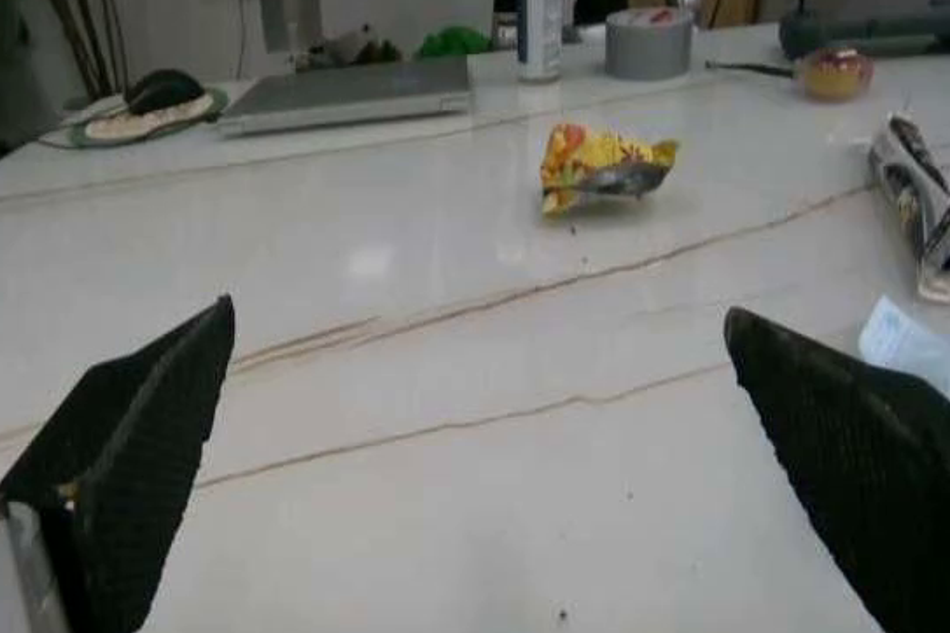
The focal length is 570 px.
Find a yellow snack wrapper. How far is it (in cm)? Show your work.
Pixel: (585, 165)
Endpoints: (541, 169), (669, 169)
Size in pixels = 669 - 541 = 128 px
Physical size ≈ 9.6 cm
Distance from the camera = focal length × physical size / size in pixels = 570 × 9.6 / 128 = 42.8 cm
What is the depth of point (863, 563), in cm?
8.5
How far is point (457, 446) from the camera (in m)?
0.276
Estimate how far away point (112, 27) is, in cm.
234.4
